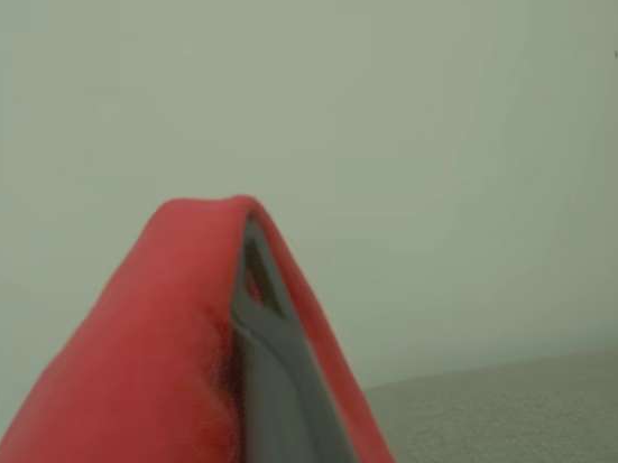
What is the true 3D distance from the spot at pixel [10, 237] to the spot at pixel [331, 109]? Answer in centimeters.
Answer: 34.8 centimeters.
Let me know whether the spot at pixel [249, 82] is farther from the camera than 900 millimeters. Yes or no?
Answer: No.
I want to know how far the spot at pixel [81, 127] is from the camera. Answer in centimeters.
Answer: 50.5 centimeters.
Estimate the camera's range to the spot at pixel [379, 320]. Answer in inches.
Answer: 24.4 inches.
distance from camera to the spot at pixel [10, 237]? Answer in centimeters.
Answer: 52.8 centimeters.
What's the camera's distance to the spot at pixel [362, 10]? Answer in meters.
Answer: 0.511 meters.
